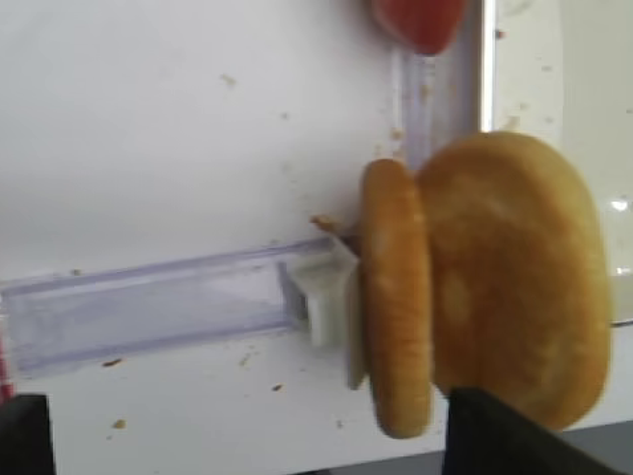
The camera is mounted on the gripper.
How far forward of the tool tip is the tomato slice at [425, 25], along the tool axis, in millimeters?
97 millimeters.

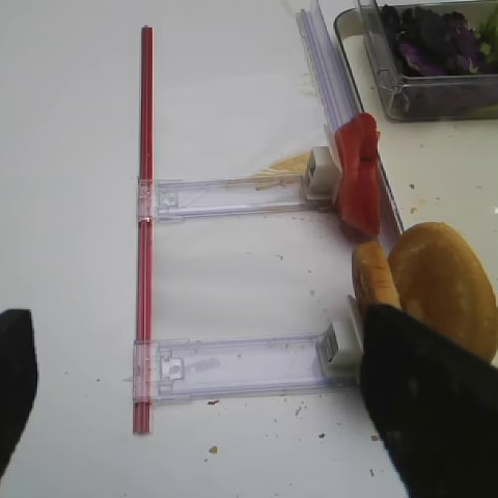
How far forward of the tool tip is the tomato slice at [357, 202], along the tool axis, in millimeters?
225 millimeters.

